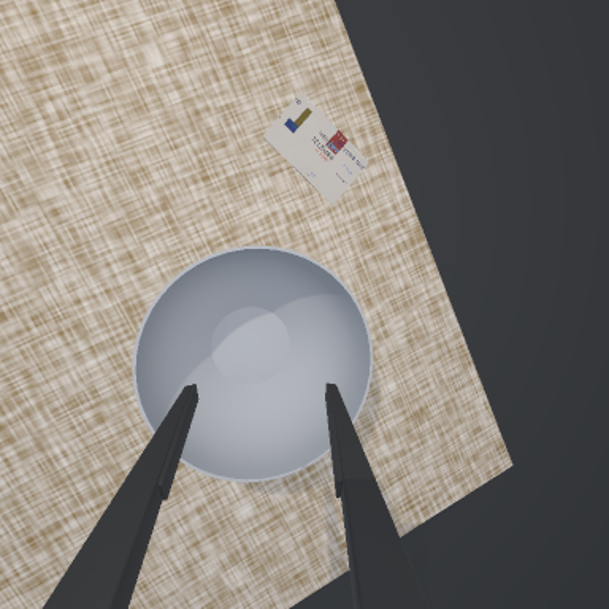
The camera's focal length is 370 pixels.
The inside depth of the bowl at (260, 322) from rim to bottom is 77 millimeters.
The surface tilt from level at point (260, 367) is 0°.
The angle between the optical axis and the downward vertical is 14°.
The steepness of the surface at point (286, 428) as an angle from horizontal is 58°.
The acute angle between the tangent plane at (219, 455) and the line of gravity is 13°.
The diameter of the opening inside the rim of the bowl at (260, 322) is 162 millimeters.
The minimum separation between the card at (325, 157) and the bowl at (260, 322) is 84 millimeters.
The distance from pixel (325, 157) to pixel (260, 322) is 160 millimeters.
